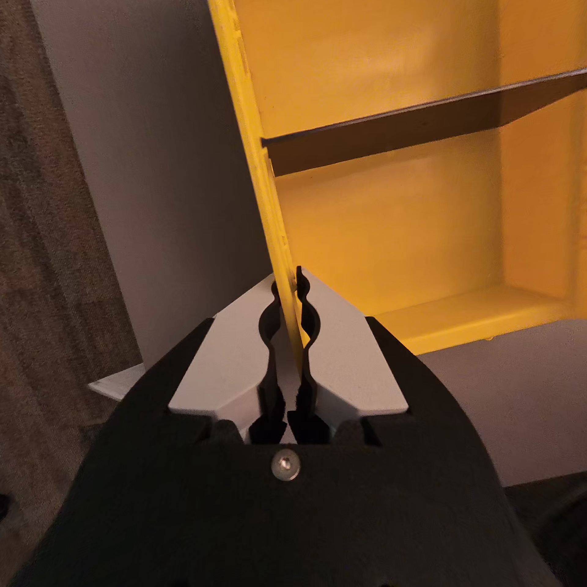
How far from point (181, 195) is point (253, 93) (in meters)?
0.088

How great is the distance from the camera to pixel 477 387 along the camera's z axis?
0.251 meters

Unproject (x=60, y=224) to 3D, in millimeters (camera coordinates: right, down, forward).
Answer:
(-793, -233, 837)

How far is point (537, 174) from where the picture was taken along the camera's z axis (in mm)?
177

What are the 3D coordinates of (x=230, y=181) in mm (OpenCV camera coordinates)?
(-49, -86, 189)

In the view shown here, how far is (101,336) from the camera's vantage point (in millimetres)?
933

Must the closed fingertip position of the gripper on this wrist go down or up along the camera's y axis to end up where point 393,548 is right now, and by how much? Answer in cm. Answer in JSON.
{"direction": "down", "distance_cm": 5.6}

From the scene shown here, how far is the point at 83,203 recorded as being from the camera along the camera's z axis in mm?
828

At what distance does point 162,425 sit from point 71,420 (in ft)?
4.502

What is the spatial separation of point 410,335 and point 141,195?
0.228 m

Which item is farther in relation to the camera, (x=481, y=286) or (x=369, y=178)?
(x=481, y=286)

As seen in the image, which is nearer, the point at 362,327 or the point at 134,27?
the point at 362,327

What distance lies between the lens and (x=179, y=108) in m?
0.176

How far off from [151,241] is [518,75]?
29.3 centimetres

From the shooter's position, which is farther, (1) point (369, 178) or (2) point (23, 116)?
(2) point (23, 116)

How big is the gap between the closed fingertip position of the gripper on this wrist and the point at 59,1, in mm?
227

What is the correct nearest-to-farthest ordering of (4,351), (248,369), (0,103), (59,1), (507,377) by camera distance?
(248,369)
(59,1)
(507,377)
(0,103)
(4,351)

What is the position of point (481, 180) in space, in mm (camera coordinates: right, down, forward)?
(152, -92, 199)

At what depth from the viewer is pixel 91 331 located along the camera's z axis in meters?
0.927

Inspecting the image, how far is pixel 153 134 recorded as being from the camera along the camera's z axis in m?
0.178

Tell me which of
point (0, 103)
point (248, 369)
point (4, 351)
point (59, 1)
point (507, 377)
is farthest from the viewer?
point (4, 351)

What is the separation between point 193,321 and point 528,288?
0.919 feet

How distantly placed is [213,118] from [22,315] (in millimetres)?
1189

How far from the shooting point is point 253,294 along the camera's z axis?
10.9 centimetres

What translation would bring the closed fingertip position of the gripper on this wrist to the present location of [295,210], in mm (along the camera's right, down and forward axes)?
(2, -51, 41)

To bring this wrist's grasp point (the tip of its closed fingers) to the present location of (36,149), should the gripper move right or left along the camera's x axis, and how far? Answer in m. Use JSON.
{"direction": "left", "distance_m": 0.818}

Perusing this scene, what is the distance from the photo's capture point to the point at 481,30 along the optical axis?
17.6 cm
